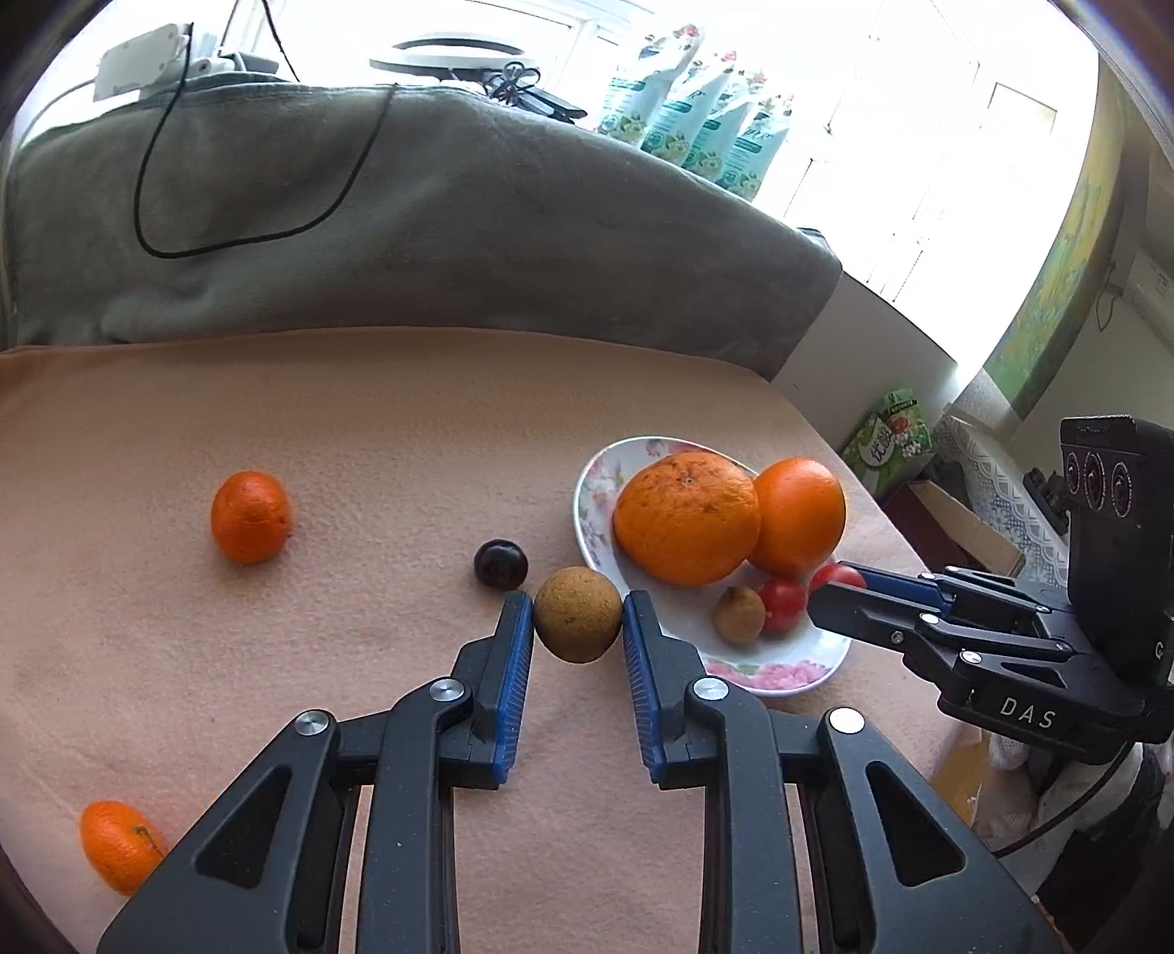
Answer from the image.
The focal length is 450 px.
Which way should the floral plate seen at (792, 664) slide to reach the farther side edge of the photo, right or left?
left
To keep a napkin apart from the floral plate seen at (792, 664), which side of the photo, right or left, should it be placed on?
left
